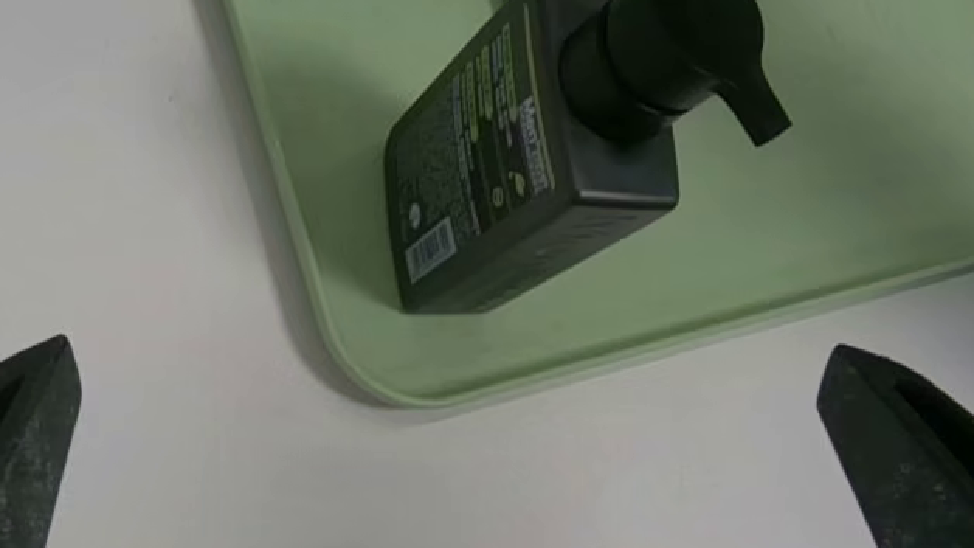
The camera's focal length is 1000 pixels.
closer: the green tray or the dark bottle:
dark bottle
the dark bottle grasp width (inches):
2.6
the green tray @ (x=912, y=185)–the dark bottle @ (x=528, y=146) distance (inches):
10.6
